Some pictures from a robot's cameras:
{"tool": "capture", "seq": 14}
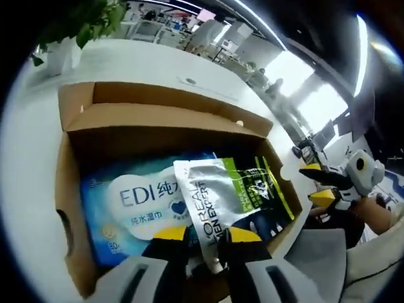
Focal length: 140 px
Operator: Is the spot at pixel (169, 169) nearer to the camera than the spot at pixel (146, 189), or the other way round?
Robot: The spot at pixel (146, 189)
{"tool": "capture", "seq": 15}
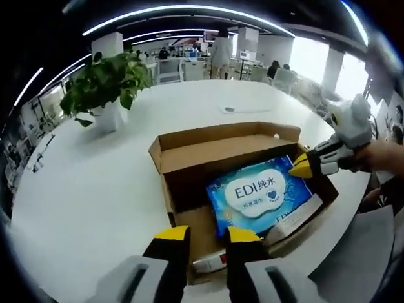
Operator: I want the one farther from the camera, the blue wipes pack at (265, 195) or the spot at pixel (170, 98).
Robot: The spot at pixel (170, 98)
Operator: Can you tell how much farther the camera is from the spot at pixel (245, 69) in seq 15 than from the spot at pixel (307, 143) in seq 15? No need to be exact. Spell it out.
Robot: Three hundred eleven centimetres
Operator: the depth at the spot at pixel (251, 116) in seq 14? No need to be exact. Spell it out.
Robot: Twenty-seven centimetres
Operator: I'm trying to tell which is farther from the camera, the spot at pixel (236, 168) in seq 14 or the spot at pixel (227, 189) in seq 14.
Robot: The spot at pixel (236, 168) in seq 14
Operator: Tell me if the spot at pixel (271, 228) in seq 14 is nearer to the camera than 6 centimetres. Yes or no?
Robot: No
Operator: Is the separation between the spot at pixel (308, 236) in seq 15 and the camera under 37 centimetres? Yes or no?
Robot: Yes
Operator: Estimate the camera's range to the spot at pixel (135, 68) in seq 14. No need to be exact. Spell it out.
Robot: Thirty-four centimetres
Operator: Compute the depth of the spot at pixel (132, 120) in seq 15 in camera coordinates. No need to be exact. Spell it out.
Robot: Fifty centimetres
